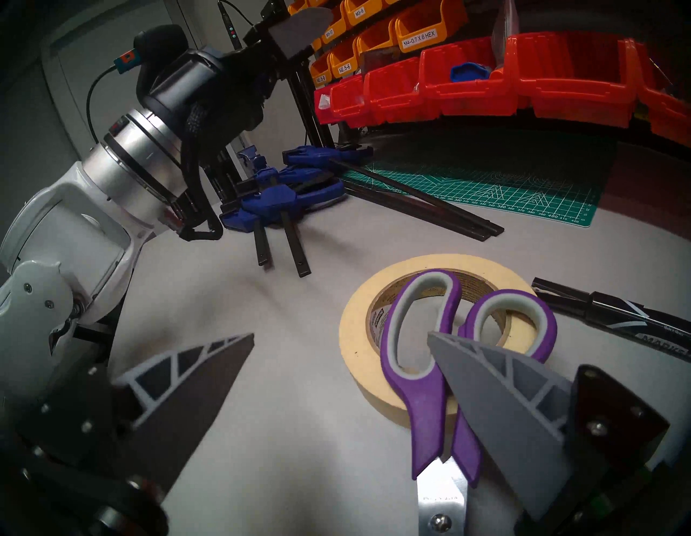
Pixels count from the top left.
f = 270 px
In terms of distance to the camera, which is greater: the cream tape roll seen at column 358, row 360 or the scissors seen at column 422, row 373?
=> That would be the cream tape roll.
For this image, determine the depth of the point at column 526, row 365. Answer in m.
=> Approximately 0.069 metres.
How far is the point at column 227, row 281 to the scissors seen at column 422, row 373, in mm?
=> 269 millimetres or so.
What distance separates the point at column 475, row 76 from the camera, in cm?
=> 23.9 centimetres or so.
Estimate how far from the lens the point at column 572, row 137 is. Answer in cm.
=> Roughly 33.0 centimetres from the viewpoint.
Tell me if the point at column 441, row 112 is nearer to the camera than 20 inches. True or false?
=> True
